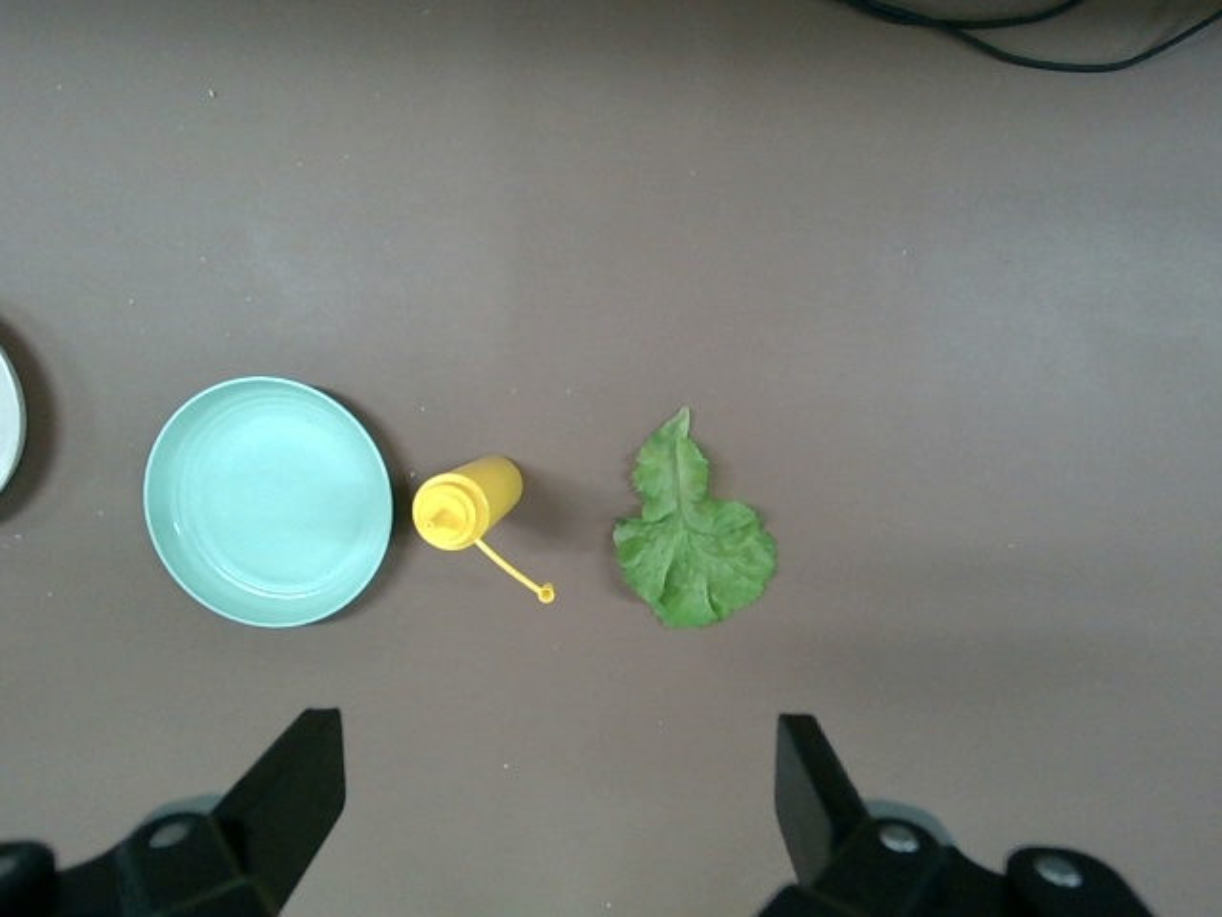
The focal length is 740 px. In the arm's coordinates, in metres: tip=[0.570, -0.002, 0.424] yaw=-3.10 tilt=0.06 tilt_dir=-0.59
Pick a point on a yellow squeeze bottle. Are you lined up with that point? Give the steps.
Yellow squeeze bottle: at (464, 501)
Where the gripper would land: (621, 492)
Gap right in the picture ~ -0.089 m
Gap up in the picture ~ 0.014 m
Picture right, in the arm's axes = (cos(yaw), sin(yaw)) = (cos(-3.10), sin(-3.10)) = (-0.999, -0.042)
Picture up, in the arm's axes = (-sin(yaw), cos(yaw)) = (0.042, -0.999)
Move = gap right * picture right + gap up * picture up = -0.089 * (-0.999, -0.042) + 0.014 * (0.042, -0.999) = (0.089, -0.010) m
Goal = tip + move = (0.570, -0.002) + (0.089, -0.010) = (0.659, -0.012) m
Length of the move = sqrt(0.089**2 + (-0.010)**2) = 0.090 m
Lined up (within 0.02 m)? 0.090 >= 0.02, so no
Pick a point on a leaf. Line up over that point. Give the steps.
Leaf: at (697, 554)
Where the gripper would land: (621, 492)
Gap right in the picture ~ 0.059 m
Gap up in the picture ~ -0.048 m
Picture right, in the arm's axes = (cos(yaw), sin(yaw)) = (cos(-3.10), sin(-3.10)) = (-0.999, -0.042)
Picture up, in the arm's axes = (-sin(yaw), cos(yaw)) = (0.042, -0.999)
Move = gap right * picture right + gap up * picture up = 0.059 * (-0.999, -0.042) + (-0.048) * (0.042, -0.999) = (-0.061, 0.045) m
Goal = tip + move = (0.570, -0.002) + (-0.061, 0.045) = (0.509, 0.043) m
Length of the move = sqrt((-0.061)**2 + 0.045**2) = 0.076 m
Lined up before moving (within 0.02 m)? 0.076 >= 0.02, so no
